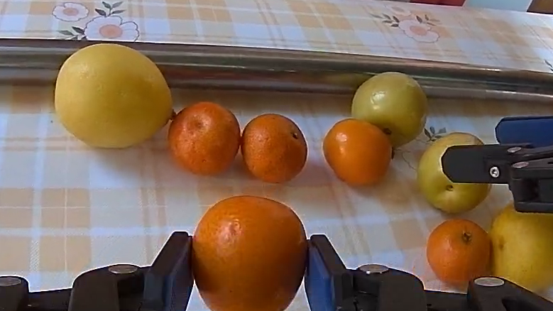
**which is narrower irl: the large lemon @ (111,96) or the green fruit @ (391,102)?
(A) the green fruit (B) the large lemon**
(A) the green fruit

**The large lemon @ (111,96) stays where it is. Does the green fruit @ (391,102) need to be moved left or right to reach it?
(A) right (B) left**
(B) left

